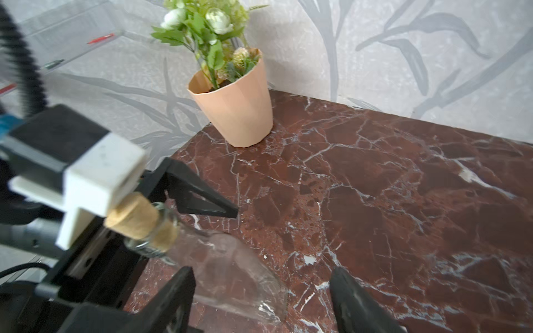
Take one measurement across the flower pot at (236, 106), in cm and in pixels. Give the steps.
Physical size ~ 16.8 cm
Edges: (204, 113), (270, 98)
Size in the image = sqrt((270 - 204)**2 + (113 - 98)**2) = 68 px
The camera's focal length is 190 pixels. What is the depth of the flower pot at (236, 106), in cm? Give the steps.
Depth = focal length * physical size / size in the image = 190 * 16.8 / 68 = 46.9 cm
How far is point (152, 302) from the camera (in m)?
0.070
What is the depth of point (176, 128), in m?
0.697
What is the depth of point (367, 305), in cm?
6.7
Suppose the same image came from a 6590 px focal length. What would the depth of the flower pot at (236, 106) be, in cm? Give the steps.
Depth = focal length * physical size / size in the image = 6590 * 16.8 / 68 = 1628.1 cm
